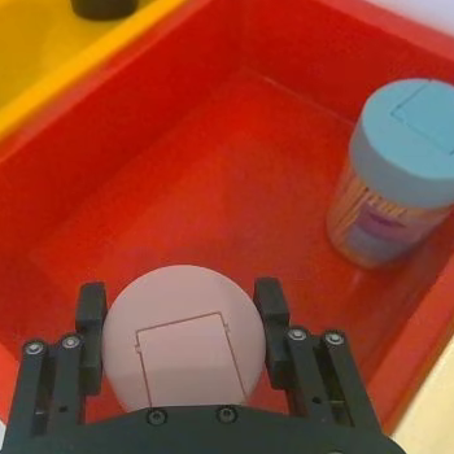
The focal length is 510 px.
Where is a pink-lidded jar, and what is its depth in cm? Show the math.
Position in the image: (178, 359)
Edges: (103, 341), (262, 331)
Apparent span = sqrt((262 - 103)^2 + (341 - 331)^2) = 159 px
Physical span: about 4.6 cm
Distance from the camera = focal length * physical span / apparent span = 510 * 4.6 / 159 = 14.8 cm
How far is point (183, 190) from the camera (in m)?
0.278
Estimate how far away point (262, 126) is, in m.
0.297
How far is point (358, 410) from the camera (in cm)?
12.1
